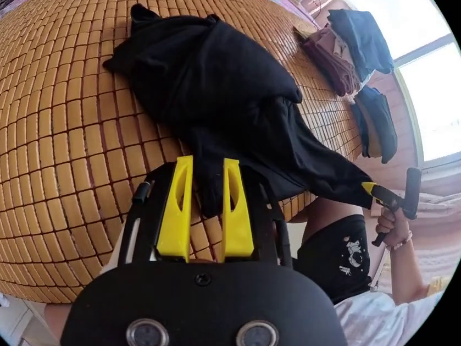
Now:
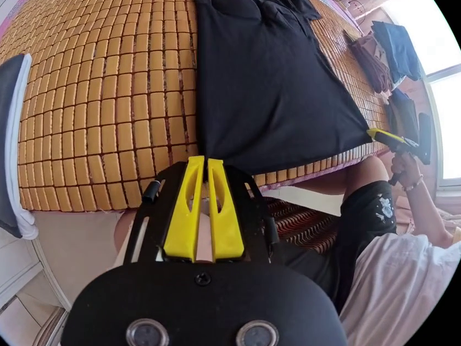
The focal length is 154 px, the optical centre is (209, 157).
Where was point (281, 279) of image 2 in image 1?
on the gripper
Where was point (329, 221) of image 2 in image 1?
hidden
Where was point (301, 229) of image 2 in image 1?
hidden
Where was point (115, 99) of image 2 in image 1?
out of view
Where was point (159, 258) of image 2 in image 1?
on the gripper
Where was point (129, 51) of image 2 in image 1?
out of view
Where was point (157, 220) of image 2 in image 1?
on the gripper
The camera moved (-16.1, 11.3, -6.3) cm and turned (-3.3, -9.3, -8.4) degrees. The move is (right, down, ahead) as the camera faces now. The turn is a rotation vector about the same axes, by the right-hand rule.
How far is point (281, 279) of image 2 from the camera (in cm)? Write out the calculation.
Match in image 1: it moves with the camera, so can't triangulate
Depth: about 4.3 cm
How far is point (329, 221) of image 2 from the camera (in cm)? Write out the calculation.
Match in image 1: hidden, so can't triangulate
Depth: about 35.5 cm
